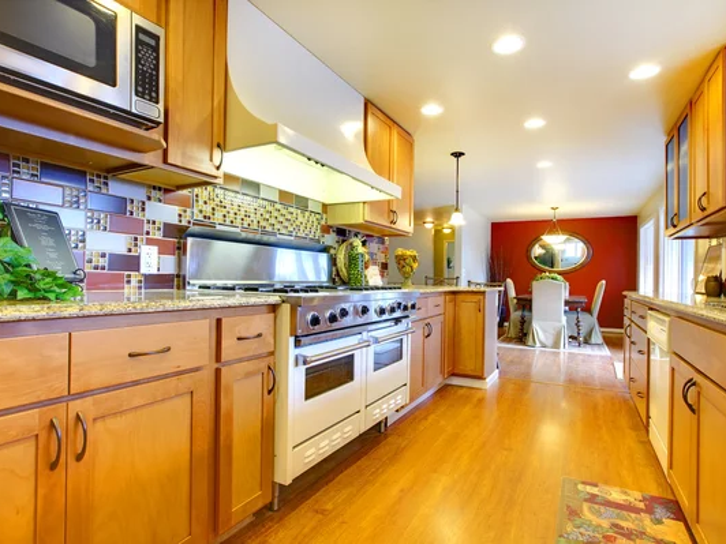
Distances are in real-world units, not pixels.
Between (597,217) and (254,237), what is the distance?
7872mm

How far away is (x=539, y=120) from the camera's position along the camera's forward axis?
3287 millimetres

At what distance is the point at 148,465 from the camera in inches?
47.4

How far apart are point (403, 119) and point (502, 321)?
651 cm

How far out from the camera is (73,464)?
3.39 ft

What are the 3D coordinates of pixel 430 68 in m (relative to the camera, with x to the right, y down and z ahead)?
(0.40, -1.21, 2.51)

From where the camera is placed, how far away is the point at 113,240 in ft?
5.63

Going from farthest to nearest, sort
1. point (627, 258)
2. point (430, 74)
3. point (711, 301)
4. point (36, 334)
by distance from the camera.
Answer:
point (627, 258), point (430, 74), point (711, 301), point (36, 334)

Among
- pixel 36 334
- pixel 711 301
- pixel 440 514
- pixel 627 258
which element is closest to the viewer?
pixel 36 334

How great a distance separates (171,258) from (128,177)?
0.39 metres

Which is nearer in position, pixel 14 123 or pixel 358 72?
pixel 14 123

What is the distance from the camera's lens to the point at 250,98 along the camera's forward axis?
1.95 m

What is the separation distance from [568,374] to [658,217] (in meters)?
3.02

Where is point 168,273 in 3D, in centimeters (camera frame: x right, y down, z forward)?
(-88, 1, 194)

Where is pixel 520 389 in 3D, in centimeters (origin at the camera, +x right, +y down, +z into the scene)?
(137, 102, 364)

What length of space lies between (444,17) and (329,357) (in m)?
1.69

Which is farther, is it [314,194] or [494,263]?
[494,263]

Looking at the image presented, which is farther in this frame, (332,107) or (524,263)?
(524,263)

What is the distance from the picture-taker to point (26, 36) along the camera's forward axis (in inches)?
46.6

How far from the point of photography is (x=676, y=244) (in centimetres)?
507

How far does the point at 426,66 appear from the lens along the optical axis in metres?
2.48

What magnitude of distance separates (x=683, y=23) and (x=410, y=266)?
2.18 metres

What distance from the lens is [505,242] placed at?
9079 mm
